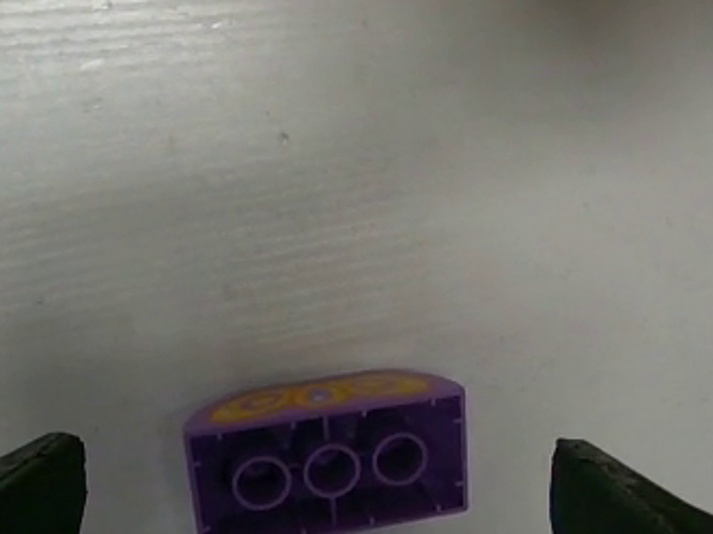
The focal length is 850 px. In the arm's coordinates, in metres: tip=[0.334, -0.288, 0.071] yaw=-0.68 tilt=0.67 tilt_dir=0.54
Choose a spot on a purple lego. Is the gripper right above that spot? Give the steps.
Purple lego: at (352, 451)
Spot straight below the gripper: (267, 383)
Error right in the picture ~ 0.017 m
Error up in the picture ~ -0.015 m
Picture right, in the arm's axes = (cos(yaw), sin(yaw)) = (cos(-0.68), sin(-0.68)) = (0.778, -0.629)
Picture up, in the arm's axes = (-sin(yaw), cos(yaw)) = (0.629, 0.778)
Move = error right * picture right + error up * picture up = 0.017 * (0.778, -0.629) + (-0.015) * (0.629, 0.778) = (0.004, -0.022) m
New position = tip + move = (0.334, -0.288) + (0.004, -0.022) = (0.338, -0.310) m
Distance to move = sqrt(0.004**2 + (-0.022)**2) = 0.022 m
Lined up (within 0.02 m)? 0.022 >= 0.02, so no
